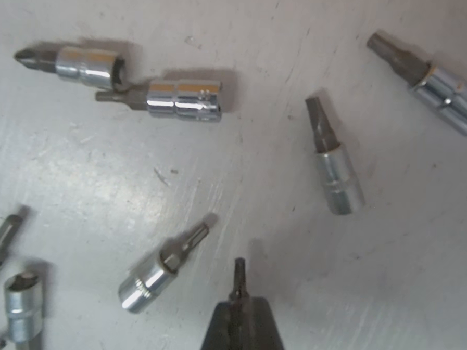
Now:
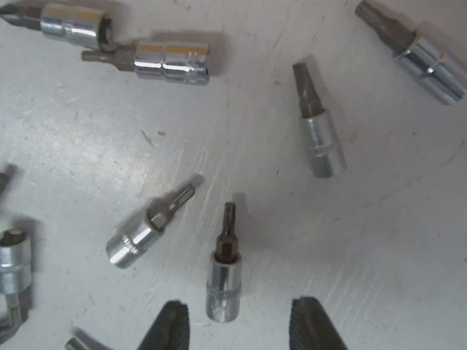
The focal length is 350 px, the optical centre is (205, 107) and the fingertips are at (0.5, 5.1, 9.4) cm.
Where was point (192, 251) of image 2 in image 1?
[207, 293]
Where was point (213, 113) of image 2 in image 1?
[226, 149]
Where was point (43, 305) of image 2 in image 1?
out of view
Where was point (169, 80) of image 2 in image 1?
[182, 118]
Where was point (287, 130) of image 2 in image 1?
[301, 165]
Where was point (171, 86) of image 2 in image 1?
[184, 123]
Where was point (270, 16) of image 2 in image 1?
[281, 51]
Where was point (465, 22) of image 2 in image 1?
out of view
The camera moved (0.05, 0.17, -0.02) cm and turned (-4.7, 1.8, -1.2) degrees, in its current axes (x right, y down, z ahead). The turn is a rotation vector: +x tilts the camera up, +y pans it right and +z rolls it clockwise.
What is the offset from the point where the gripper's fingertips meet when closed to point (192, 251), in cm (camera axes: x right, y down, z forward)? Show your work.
In image 1: (207, 293)
Lens distortion: small
Corrected for the turn = (207, 293) rotated by (4.7, -1.8, 1.2) degrees = (193, 258)
Disparity in y = 258 - 251 = 7 px, too small to triangulate
Depth by eye ≈ 12.1 cm
Right of the camera ≈ -0.4 cm
Down from the camera ≈ 4.6 cm
From the fingertips = (right, down, depth) - fingertips = (-0.4, 4.6, 12.1) - (0.5, 5.1, 9.4) = (-0.9, -0.5, 2.7) cm
Would the fingertips close on that exact spot? no
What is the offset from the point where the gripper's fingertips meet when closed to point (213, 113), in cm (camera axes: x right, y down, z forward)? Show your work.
In image 1: (226, 149)
Lens distortion: small
Corrected for the turn = (226, 149) rotated by (4.7, -1.8, 1.2) degrees = (214, 120)
Disparity in y = 120 - 113 = 7 px, too small to triangulate
Depth by eye ≈ 11.2 cm
Right of the camera = (x - centre x) × depth / focal length = (213 - 205) × 11.2 / 350 = 0.3 cm
Down from the camera = (y - centre y) × depth / focal length = (113 - 107) × 11.2 / 350 = 0.2 cm
From the fingertips = (right, down, depth) - fingertips = (0.3, 0.2, 11.2) - (0.5, 5.1, 9.4) = (-0.2, -4.9, 1.8) cm
Would the fingertips close on that exact spot? no
